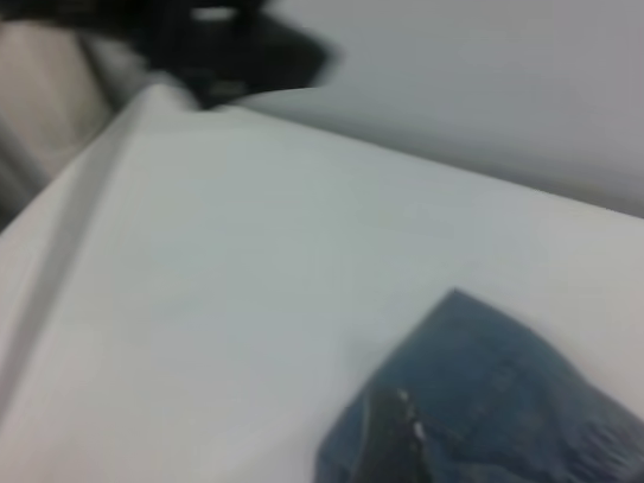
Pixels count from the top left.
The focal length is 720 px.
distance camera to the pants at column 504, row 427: 0.635 metres
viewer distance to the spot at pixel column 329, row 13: 0.887 metres
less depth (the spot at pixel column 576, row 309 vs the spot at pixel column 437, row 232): The spot at pixel column 576, row 309
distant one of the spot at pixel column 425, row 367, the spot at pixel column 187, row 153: The spot at pixel column 187, row 153
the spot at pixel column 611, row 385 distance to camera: 0.669 metres
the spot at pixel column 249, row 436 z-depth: 0.751 metres
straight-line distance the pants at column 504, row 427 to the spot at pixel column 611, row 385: 0.113 metres
